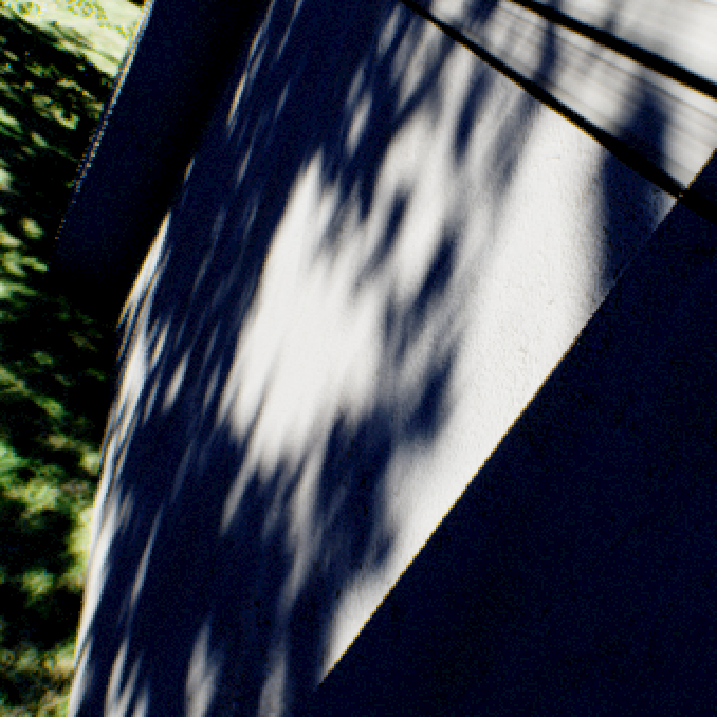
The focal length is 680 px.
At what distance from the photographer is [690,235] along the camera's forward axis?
3.60 ft

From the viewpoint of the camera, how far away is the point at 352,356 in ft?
6.53

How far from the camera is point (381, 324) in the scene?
1882 millimetres

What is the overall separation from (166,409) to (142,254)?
2862 mm

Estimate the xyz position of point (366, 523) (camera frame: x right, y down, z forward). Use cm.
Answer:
(3, 39, 166)

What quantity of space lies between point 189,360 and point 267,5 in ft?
9.00

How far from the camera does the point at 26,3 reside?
12.5 metres

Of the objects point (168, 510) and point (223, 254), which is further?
point (223, 254)

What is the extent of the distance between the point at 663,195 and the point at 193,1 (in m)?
5.15

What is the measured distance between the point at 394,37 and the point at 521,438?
176 cm

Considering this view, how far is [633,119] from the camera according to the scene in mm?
1193

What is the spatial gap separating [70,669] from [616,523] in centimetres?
321

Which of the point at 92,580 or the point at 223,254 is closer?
the point at 223,254

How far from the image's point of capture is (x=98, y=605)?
3.77 m

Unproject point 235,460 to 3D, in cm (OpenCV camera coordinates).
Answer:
(-42, 36, 261)

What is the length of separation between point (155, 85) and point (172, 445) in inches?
135

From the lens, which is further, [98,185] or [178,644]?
[98,185]

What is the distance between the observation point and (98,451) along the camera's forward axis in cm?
503

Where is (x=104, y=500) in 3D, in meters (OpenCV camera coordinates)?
(-1.46, 0.83, 4.44)

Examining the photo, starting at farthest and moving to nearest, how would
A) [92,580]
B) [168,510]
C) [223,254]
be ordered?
[92,580] → [223,254] → [168,510]

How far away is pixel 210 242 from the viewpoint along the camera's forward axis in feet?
13.4

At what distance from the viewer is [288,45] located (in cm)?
387

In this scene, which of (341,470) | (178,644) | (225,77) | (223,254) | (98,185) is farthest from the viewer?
(98,185)
